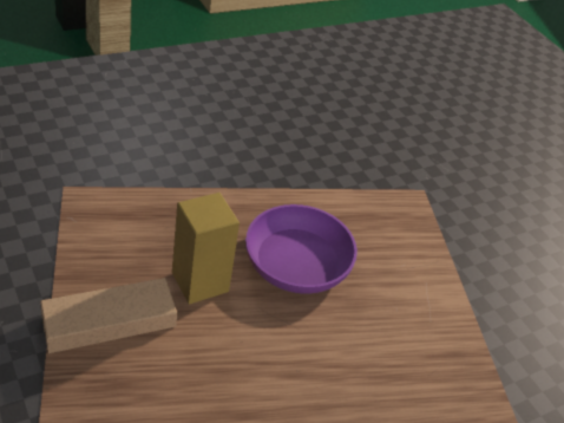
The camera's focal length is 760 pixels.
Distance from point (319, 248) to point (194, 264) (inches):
4.5 inches
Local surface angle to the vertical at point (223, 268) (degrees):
0 deg
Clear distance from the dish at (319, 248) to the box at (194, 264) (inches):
0.7 inches
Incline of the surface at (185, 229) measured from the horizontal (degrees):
89 deg
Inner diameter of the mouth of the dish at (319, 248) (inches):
3.0 inches
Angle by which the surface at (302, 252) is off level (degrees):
0 deg
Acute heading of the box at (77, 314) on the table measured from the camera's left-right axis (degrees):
20 deg
